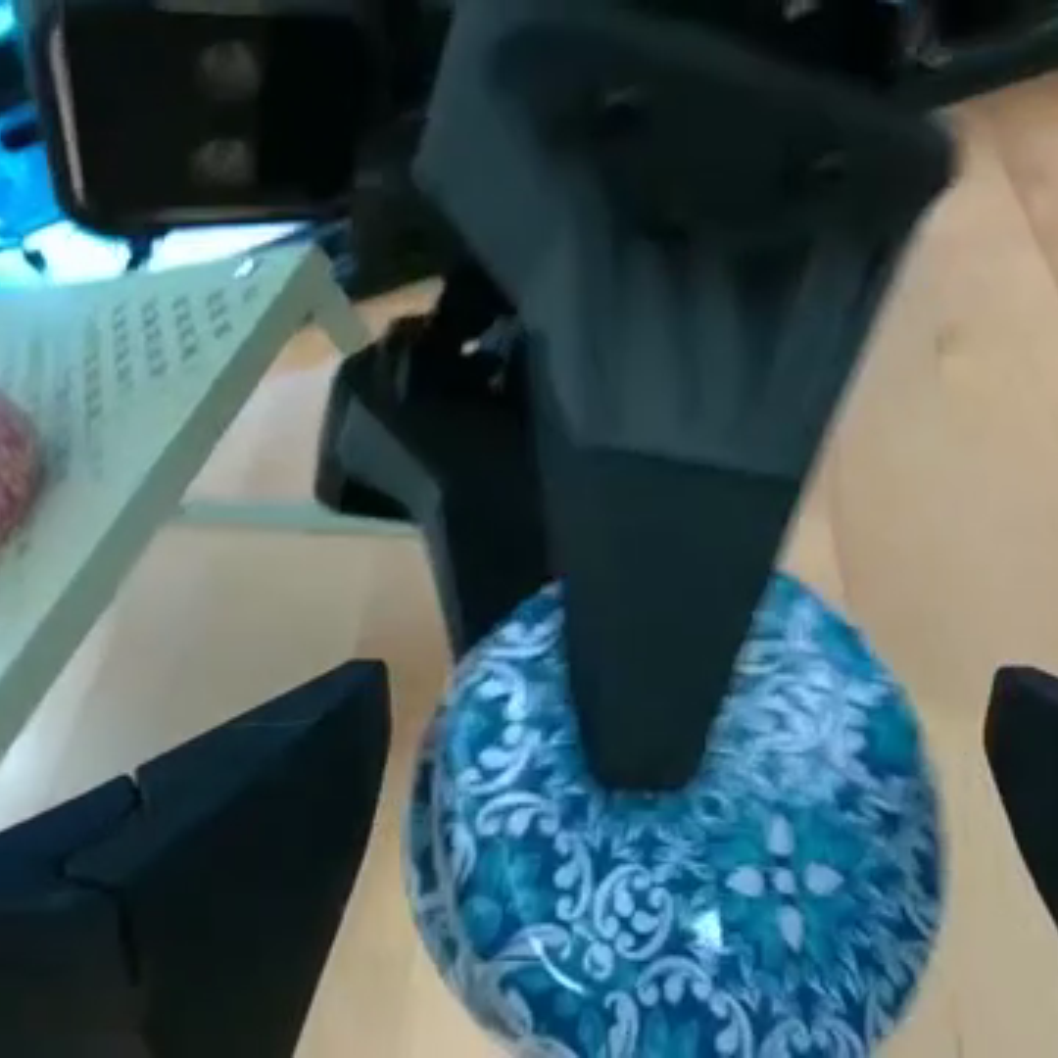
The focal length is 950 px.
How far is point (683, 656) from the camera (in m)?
0.10
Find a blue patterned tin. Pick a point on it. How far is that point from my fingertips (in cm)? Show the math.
Where the fingertips would meet: pixel (685, 705), depth ≈ 11.0 cm
Blue patterned tin: pixel (674, 809), depth ≈ 10.1 cm
Ahead = object depth − fingertip depth = 10.1 − 11.0 = -0.9 cm
Right of the fingertips ≈ -0.2 cm
Down from the fingertips ≈ 1.0 cm
Distance = √(ahead² + right² + down²) = √((-0.9)² + (-0.2)² + 1.0²) = 1.4 cm
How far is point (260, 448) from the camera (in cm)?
49.8
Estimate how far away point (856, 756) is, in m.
0.11
